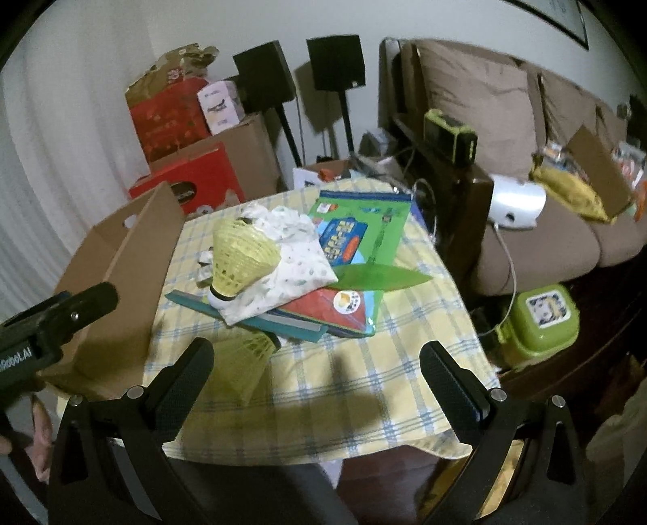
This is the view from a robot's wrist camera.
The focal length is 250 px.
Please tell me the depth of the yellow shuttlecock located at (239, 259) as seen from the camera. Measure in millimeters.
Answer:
187 millimeters
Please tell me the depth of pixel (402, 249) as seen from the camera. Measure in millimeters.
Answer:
234 millimeters
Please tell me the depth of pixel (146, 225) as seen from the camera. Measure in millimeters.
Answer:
268 millimeters
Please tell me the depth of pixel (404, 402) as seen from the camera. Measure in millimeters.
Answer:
138 millimeters
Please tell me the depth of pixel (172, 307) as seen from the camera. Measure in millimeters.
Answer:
244 millimeters
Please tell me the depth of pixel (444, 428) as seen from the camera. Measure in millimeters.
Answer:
118 millimeters
